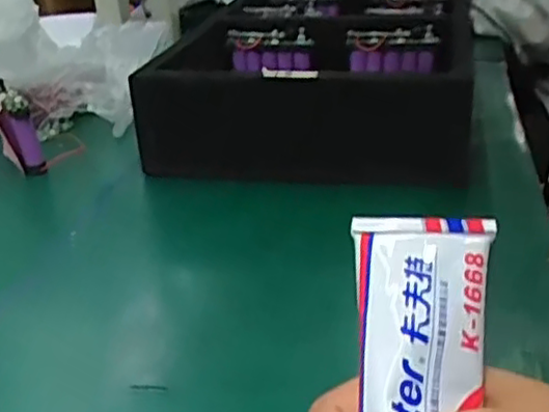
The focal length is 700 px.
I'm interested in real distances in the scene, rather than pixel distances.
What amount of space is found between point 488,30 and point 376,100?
62.6 cm

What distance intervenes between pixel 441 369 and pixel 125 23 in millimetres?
920

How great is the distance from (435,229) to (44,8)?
119.0 cm

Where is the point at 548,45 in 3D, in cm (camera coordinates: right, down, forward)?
(51.3, -30.1, 128.9)

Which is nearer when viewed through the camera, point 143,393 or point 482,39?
point 143,393

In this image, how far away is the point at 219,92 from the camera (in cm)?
74.7

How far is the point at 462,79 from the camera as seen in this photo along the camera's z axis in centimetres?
67.7

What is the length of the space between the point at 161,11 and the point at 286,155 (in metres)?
0.584

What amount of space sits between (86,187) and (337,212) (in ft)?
0.915

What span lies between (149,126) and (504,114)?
46.1 centimetres

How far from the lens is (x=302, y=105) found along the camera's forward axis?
739 mm

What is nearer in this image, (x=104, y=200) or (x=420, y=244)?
(x=420, y=244)

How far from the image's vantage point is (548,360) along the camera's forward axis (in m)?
0.470

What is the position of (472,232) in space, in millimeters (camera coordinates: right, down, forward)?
(68, 9, 239)

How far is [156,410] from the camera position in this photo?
0.466 meters

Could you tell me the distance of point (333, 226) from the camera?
72.8 cm

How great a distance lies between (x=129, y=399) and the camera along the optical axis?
1.561 ft

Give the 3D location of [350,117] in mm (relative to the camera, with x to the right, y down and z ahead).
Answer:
(82, -96, 754)

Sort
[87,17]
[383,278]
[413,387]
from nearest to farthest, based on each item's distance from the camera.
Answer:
[413,387], [383,278], [87,17]

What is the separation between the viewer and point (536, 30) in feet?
4.066

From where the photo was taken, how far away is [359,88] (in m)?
0.705

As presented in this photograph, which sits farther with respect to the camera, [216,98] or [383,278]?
[216,98]

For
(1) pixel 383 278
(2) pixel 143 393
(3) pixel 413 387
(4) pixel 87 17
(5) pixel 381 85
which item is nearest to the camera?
(3) pixel 413 387
